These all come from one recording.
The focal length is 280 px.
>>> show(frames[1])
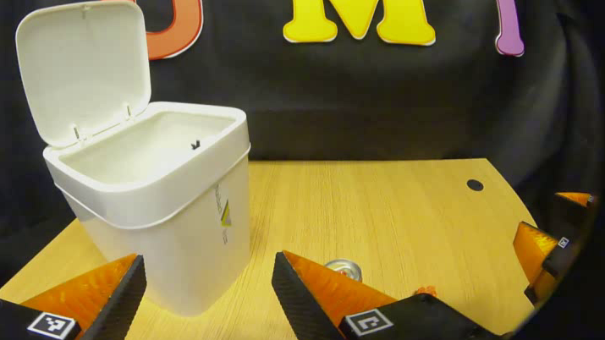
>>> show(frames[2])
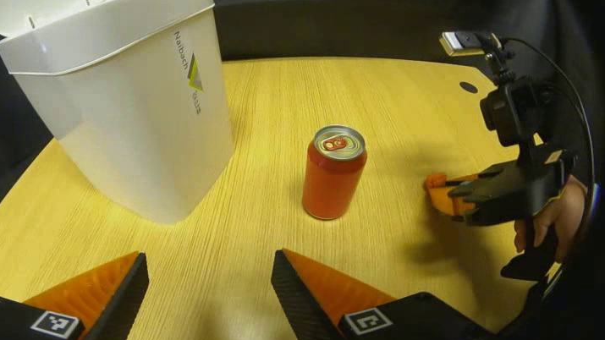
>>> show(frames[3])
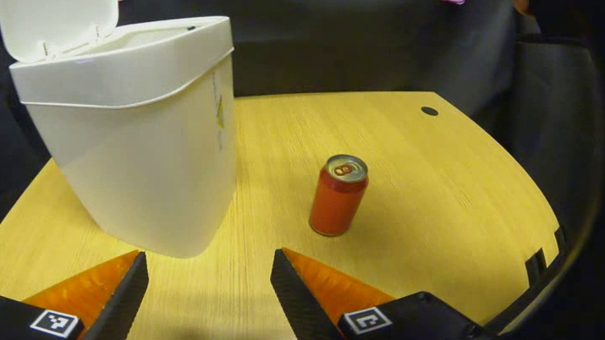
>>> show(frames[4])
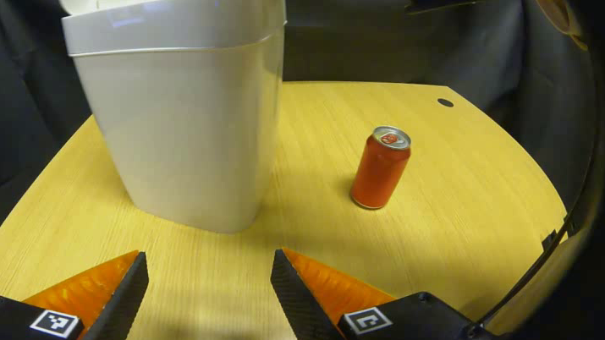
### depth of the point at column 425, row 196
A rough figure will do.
Somewhere near 0.41 m.

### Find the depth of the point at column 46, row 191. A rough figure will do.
The depth is 0.29 m.

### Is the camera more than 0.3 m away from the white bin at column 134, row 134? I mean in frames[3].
No

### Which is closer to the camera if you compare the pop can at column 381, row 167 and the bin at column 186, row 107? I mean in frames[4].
The bin, I think.

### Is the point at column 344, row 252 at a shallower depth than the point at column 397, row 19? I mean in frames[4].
Yes

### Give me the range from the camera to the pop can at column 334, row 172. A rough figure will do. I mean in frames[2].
0.26 m, roughly.

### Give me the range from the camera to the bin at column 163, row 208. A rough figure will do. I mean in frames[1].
Roughly 0.19 m from the viewpoint.

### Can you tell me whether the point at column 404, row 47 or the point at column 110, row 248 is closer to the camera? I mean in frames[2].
It looks like the point at column 110, row 248 is nearer.

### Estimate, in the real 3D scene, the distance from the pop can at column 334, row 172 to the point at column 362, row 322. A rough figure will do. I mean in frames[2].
Around 0.19 m, point to point.

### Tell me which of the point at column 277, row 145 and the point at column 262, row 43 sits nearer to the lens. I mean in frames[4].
That's the point at column 262, row 43.

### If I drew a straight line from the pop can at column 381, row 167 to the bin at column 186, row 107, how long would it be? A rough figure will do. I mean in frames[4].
My estimate is 0.24 m.

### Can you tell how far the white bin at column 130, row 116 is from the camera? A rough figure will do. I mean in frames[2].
The depth is 0.18 m.

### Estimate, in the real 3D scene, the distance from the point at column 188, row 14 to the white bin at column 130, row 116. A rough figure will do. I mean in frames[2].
It comes to 0.12 m.

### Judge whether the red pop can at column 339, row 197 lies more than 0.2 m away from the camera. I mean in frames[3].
Yes

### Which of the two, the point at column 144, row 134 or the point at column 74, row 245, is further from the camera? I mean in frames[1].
I'd go with the point at column 74, row 245.

